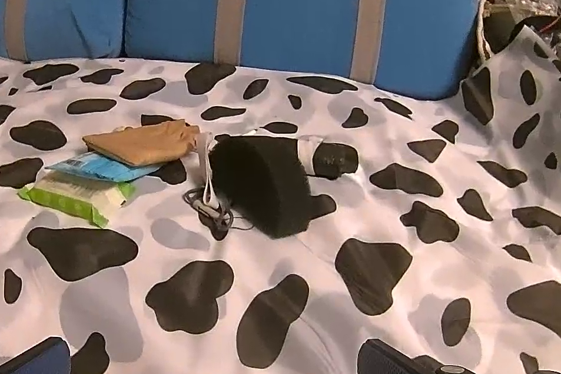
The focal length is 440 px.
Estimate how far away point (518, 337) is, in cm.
31.0
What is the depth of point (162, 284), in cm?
35.5
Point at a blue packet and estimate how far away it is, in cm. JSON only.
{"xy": [89, 165], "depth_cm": 42.6}
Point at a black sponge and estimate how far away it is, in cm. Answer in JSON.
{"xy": [259, 173], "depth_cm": 38.9}
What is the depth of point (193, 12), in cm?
64.3
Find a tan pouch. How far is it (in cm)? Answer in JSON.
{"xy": [168, 141], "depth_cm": 49.1}
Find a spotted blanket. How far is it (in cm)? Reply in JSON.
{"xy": [491, 237], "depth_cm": 40.9}
